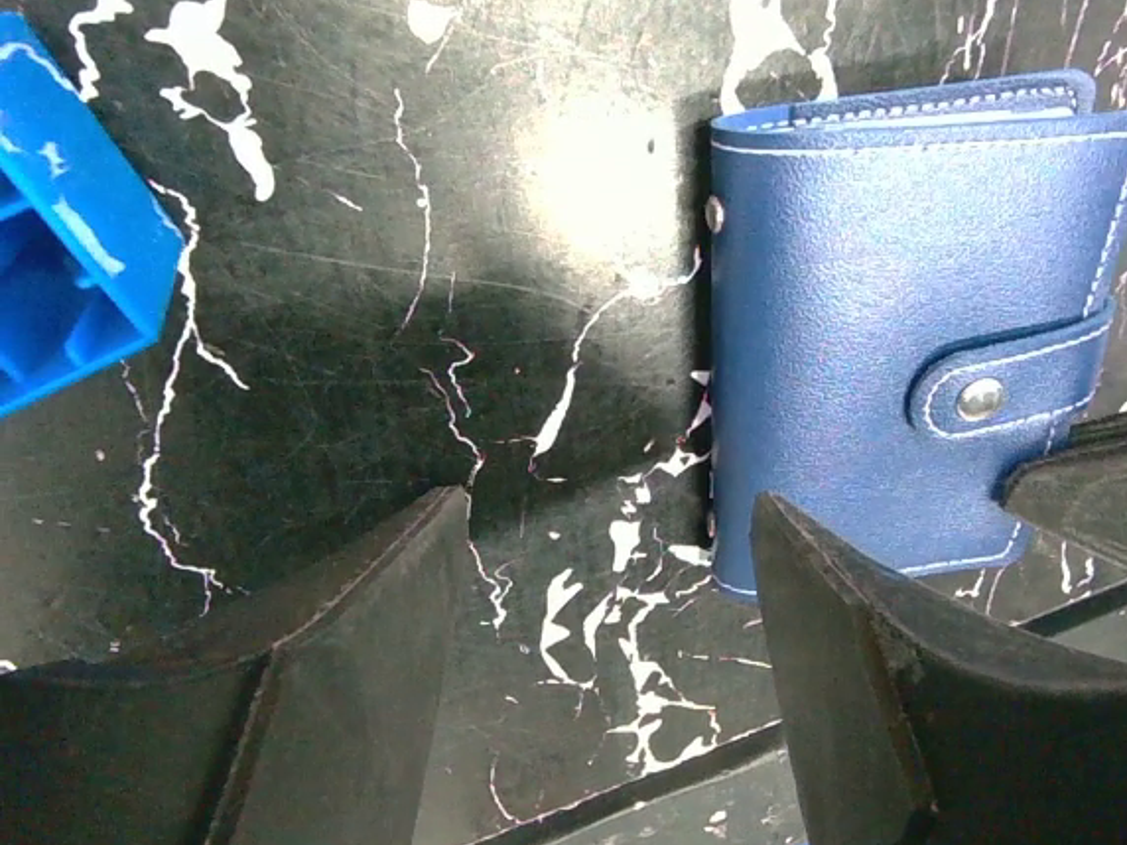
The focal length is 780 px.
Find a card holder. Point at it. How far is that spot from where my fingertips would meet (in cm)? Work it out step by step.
Where the fingertips would meet: at (606, 510), depth ≈ 14.9 cm
Card holder: at (917, 243), depth ≈ 13.5 cm
Ahead = object depth - fingertip depth = 13.5 - 14.9 = -1.4 cm
Right of the fingertips ≈ 5.5 cm
Down from the fingertips ≈ -4.9 cm
Total distance = √(ahead² + right² + down²) = √((-1.4)² + 5.5² + (-4.9)²) = 7.5 cm
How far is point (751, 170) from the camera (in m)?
0.128
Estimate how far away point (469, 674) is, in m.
0.177
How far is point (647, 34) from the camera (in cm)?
12.5
